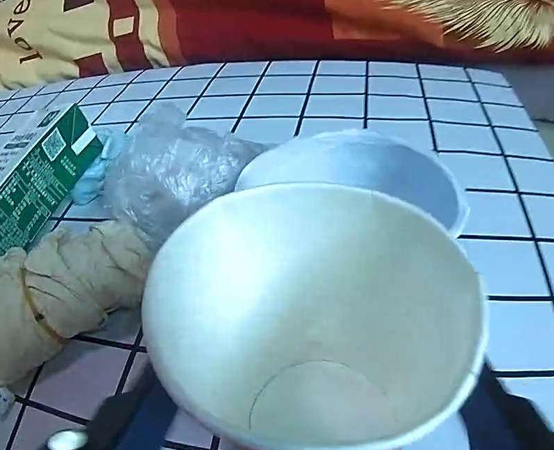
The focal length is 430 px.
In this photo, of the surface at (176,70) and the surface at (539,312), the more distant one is the surface at (176,70).
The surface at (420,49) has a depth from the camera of 36.1cm.
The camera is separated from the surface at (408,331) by 9.8cm.
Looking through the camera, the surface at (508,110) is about 28.9cm away.
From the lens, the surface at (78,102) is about 38.1cm away.
